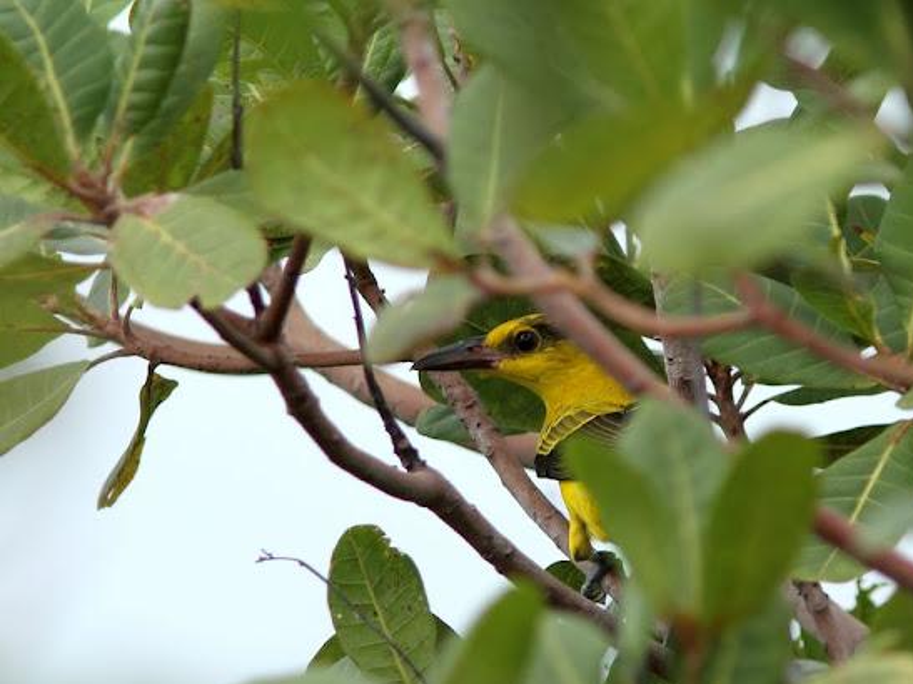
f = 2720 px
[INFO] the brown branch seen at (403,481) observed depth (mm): 1081
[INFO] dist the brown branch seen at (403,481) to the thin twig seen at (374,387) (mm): 60
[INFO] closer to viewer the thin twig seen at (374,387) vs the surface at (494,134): surface at (494,134)
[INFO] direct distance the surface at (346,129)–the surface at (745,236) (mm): 129
